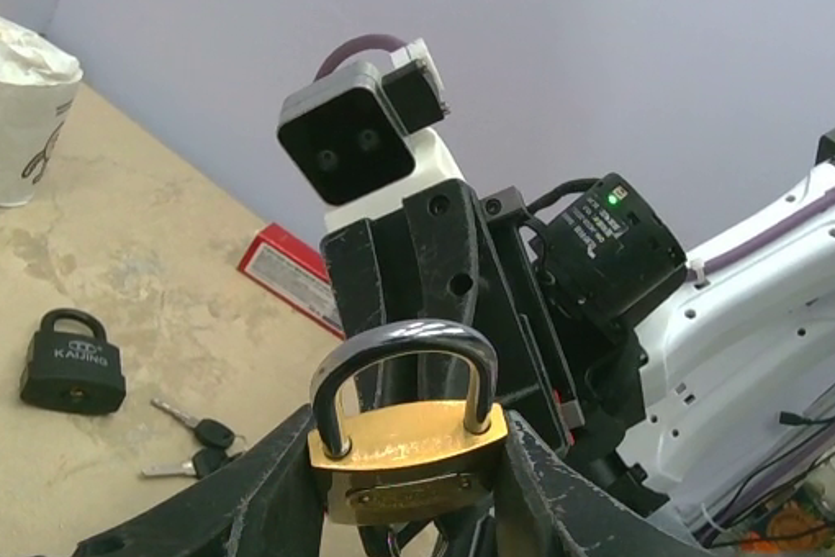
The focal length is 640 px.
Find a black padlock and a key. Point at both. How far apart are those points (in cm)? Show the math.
Black padlock: pixel (71, 375), depth ≈ 38.8 cm
Key: pixel (213, 433), depth ≈ 45.4 cm
Offset in the image plane ≈ 7.9 cm
Depth offset = 45.4 - 38.8 = 6.6 cm
Distance = sqrt(offset in the image plane^2 + depth offset^2) = sqrt(7.9^2 + 6.6^2) = 10.3 cm
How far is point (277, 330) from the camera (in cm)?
60.9
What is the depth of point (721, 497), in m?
0.792
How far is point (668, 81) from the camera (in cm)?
66.4
